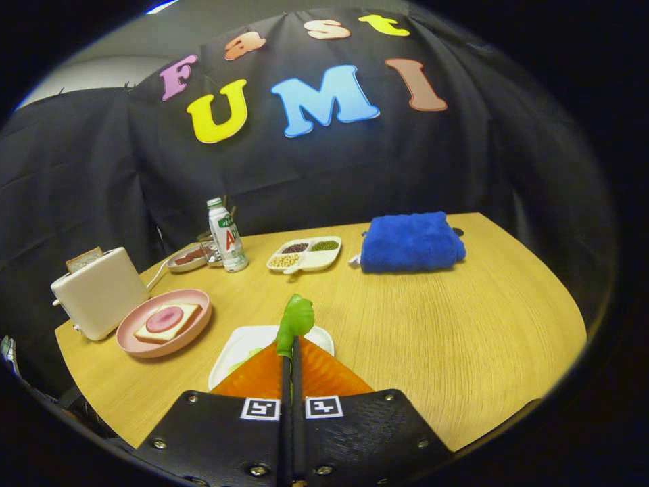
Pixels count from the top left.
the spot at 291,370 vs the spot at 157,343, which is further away spot at 157,343
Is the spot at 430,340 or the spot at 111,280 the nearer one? spot at 430,340
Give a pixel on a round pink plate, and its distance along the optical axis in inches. 138,346, 9.1 inches
